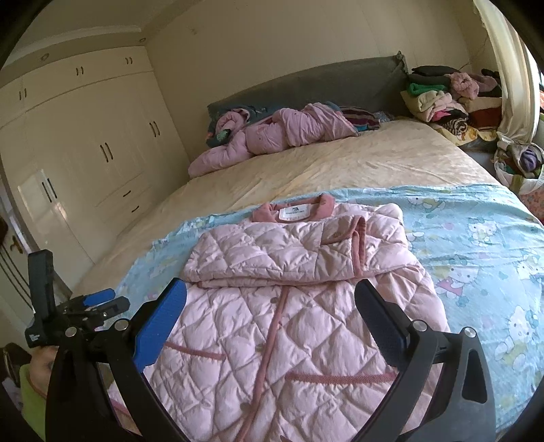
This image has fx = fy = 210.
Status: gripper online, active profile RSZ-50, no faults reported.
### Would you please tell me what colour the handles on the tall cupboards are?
Black

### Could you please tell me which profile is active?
RSZ-50

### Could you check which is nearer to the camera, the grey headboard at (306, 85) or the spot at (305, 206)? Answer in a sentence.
Of the spot at (305, 206) and the grey headboard at (306, 85), the one nearer the lens is the spot at (305, 206).

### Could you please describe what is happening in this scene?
A pink quilted garment is spread out on a bed in a bedroom, with dark gripper jaws with blue inner surfaces reaching in from the bottom of the view. More fabric lies bundled further back on the bed, and folded clothes are stacked in the far right corner. Tall, light-coloured cupboards stand along the left side.

